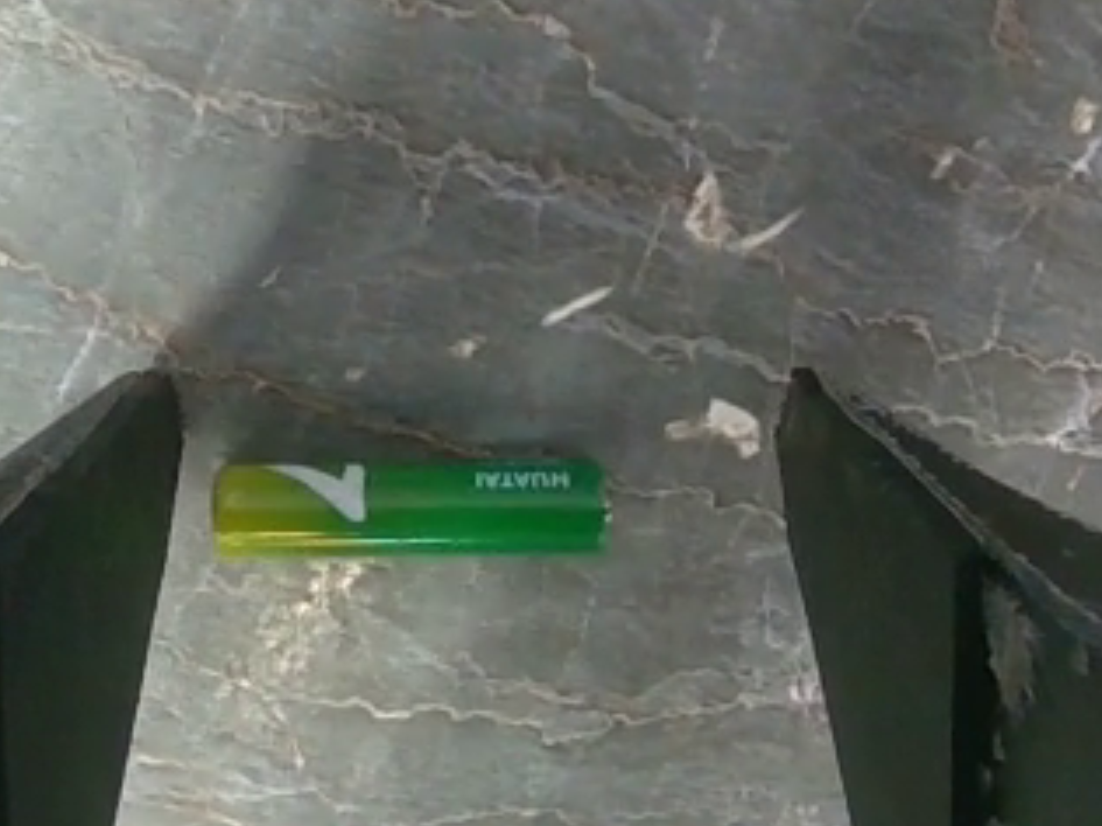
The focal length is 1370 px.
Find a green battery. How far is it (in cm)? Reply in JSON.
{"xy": [425, 505], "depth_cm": 14.7}
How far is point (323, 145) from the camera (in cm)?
14.6
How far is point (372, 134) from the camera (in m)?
0.15
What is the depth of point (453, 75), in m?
0.14
